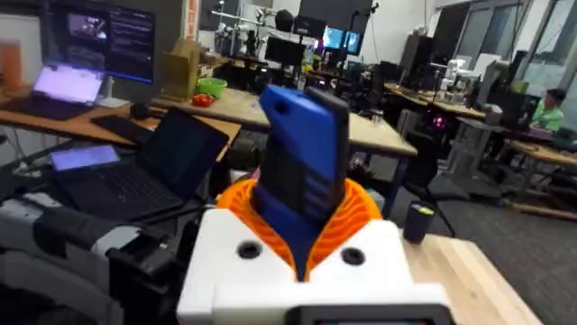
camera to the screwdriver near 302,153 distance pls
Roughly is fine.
16 centimeters.
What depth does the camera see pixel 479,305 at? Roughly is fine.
73 centimeters.
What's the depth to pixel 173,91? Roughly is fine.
205 centimeters.
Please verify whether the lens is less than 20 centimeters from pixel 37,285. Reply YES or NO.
NO.
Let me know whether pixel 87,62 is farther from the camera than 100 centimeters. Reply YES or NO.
YES.
